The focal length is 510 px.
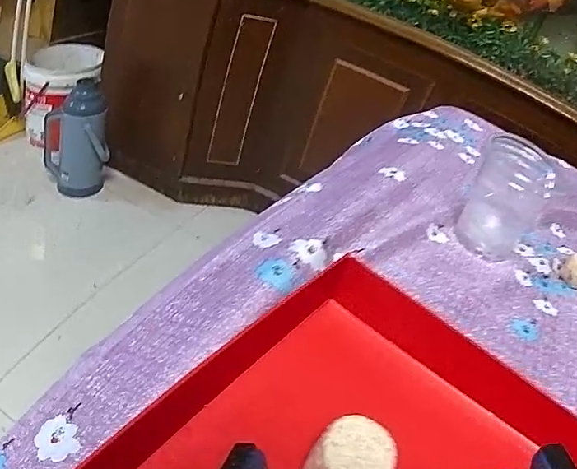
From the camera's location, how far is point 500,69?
3.891 ft

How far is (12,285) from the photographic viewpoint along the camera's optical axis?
1.218 m

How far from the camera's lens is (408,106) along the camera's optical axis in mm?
1323

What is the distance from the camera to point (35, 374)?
3.380 ft

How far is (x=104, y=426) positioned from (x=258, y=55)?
1352 millimetres

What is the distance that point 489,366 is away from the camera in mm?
240

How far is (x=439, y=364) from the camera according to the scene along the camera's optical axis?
25.7 centimetres

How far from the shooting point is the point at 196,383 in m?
0.191

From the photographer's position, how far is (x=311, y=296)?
0.257 metres

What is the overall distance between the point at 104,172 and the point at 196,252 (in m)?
0.512

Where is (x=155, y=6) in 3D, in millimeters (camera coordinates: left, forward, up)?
(417, 1365, 676)

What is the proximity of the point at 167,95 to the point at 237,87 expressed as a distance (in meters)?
0.217

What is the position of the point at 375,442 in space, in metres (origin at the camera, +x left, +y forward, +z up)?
(-0.032, 0.182, -0.080)

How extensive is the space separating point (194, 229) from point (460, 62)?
0.901 meters

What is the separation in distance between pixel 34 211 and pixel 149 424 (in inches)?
59.28

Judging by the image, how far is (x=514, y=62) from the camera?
119.4 centimetres

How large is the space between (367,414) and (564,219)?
0.383 m

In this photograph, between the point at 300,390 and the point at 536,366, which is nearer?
the point at 300,390

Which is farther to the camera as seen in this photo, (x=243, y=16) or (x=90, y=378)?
(x=243, y=16)

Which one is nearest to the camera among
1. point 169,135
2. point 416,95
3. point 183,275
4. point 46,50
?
point 183,275

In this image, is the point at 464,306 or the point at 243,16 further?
the point at 243,16

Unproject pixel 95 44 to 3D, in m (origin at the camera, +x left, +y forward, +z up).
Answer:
(0.807, 1.852, 0.778)

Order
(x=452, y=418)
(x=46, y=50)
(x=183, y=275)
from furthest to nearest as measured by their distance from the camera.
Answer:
(x=46, y=50) > (x=183, y=275) > (x=452, y=418)
